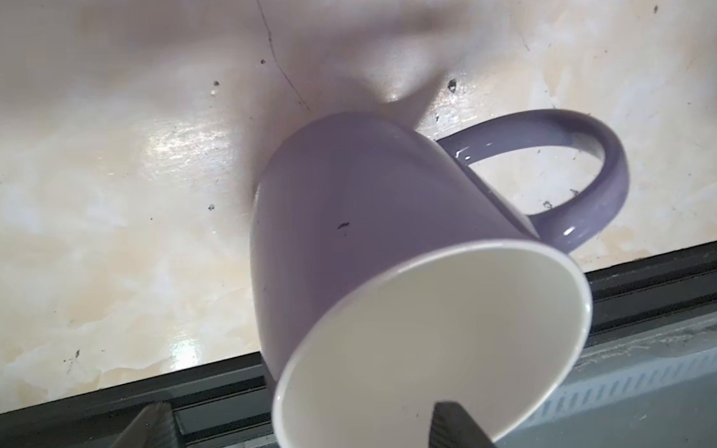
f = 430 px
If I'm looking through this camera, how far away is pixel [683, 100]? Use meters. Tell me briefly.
0.223 metres or so.
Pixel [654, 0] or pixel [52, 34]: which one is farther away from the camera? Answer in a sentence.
My answer is pixel [654, 0].
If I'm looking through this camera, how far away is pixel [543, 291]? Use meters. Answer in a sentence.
It's 0.124 metres away.
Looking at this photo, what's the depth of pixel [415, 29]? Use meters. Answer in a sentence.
The depth is 0.157 metres.
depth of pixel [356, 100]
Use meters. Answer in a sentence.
The depth is 0.164 metres.
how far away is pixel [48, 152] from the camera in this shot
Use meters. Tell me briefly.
Somewhere near 0.133 metres.
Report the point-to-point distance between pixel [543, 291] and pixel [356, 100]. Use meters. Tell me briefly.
Roughly 0.088 metres.
